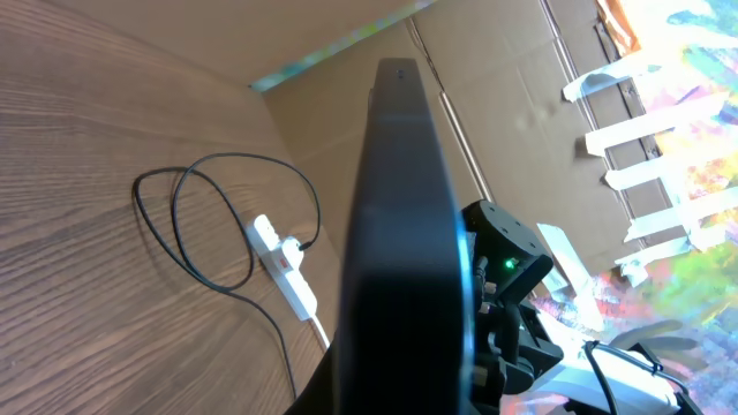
In camera coordinates, point (90, 247) has a depth of 35.4 centimeters.
The distance between the camera and point (716, 249) comes out to 93.1 centimeters.
Of point (432, 65) and point (37, 74), the more remote from the camera is point (432, 65).
Point (501, 43) lies at roughly 93.1 centimeters from the camera.
Of point (188, 29) and point (715, 314), the one farther from the camera is point (715, 314).
Measured point to point, point (715, 314) and point (432, 65) are 96.5 centimeters apart.
The distance from point (37, 74) to point (188, 29) is 29.1 centimeters.
Taking depth into account, point (501, 43) and point (716, 249) are 75.0 centimeters apart.
